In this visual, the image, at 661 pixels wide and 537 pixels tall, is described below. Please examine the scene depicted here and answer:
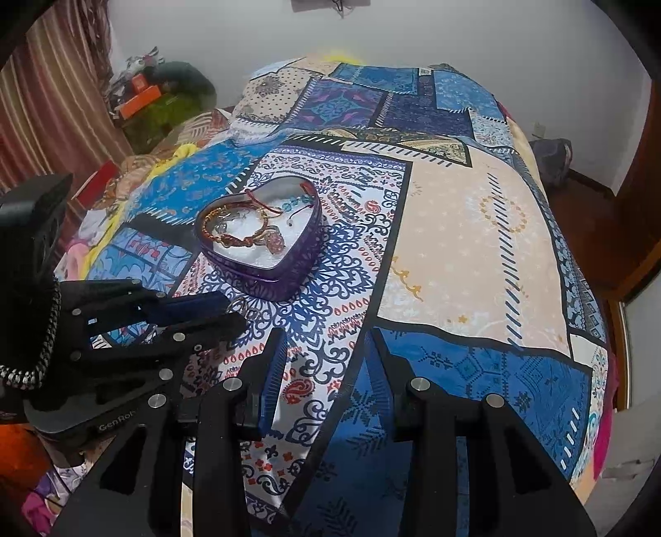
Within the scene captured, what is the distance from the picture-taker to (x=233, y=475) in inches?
1.72

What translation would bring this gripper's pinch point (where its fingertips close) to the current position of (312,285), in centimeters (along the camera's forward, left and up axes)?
(4.7, 0.7, 2.8)

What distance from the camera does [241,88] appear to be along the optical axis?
51.34 inches

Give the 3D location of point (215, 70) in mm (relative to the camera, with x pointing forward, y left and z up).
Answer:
(1190, 715, 1351)

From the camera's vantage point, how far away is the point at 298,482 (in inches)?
3.35

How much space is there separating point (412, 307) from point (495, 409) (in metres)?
0.105

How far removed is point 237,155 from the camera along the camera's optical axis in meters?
0.341

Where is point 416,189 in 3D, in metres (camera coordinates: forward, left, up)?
(0.232, -0.093, 0.083)

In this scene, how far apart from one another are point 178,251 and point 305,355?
16.5 cm

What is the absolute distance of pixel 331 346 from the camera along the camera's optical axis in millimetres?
144

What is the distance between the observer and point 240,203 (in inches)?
8.10

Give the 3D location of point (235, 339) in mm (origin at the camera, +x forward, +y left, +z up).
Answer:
(155, 56, -43)

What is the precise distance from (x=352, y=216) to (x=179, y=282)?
0.547ft

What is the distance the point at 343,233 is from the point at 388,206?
0.053 meters

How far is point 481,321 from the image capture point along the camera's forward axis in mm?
146

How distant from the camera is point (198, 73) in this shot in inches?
44.34

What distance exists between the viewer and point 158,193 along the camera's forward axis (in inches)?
12.06

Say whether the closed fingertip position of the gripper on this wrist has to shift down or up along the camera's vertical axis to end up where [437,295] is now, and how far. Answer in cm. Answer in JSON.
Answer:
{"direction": "up", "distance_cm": 2.1}

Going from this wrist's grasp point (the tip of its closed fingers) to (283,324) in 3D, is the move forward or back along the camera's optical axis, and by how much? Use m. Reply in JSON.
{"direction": "forward", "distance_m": 0.028}

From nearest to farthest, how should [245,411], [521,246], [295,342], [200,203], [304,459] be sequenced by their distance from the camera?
[245,411]
[304,459]
[295,342]
[521,246]
[200,203]

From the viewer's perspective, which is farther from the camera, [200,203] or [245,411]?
[200,203]

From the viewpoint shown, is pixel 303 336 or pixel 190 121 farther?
pixel 190 121

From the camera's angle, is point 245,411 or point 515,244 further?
point 515,244

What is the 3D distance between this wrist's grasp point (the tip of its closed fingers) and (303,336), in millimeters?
25

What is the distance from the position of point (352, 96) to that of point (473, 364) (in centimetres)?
59.9

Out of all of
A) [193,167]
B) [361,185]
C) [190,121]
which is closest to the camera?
[361,185]

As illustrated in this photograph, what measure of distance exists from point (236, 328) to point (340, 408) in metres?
0.080
